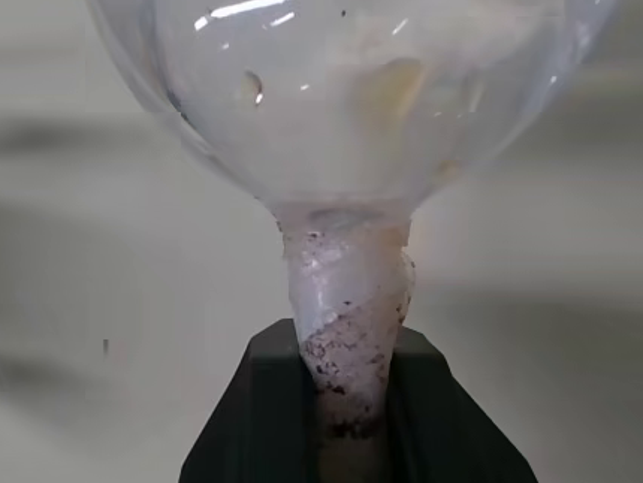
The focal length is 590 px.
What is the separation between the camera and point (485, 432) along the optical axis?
6.8 cm

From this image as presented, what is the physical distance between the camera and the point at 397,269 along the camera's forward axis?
0.074 metres

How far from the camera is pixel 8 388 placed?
8.98 inches

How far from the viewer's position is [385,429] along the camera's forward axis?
0.072 metres

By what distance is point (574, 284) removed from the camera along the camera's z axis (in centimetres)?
12.3

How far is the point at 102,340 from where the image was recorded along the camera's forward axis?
19.8 cm

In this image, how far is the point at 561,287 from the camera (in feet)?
0.404

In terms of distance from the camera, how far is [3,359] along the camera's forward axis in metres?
0.231

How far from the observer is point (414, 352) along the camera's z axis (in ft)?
0.261
